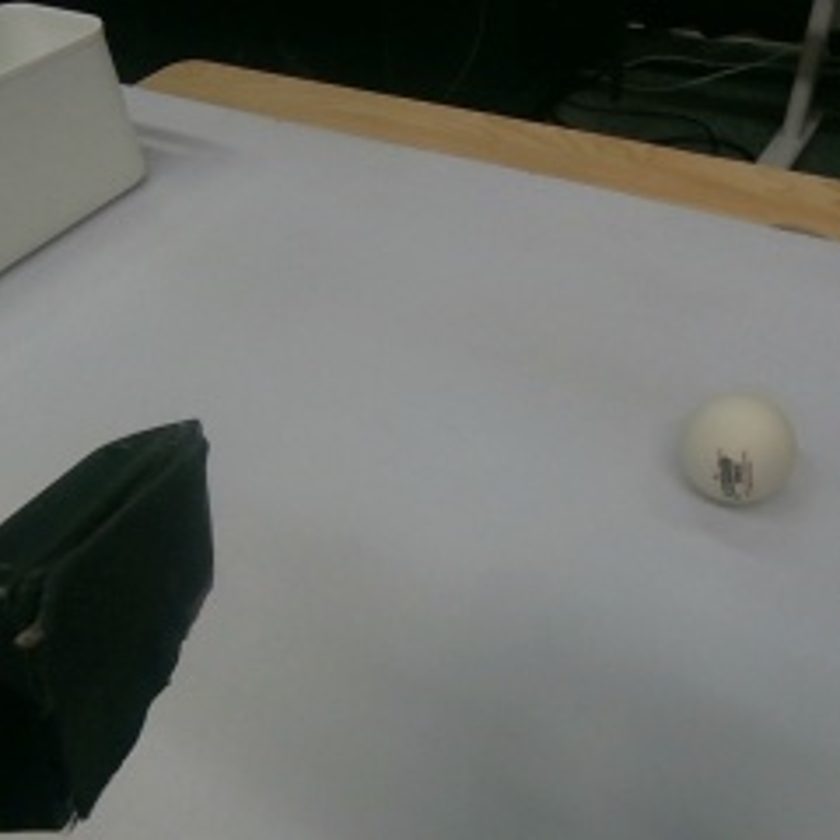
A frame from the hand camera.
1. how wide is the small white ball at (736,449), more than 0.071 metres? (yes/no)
no
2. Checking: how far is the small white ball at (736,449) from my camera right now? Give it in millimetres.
263 millimetres.
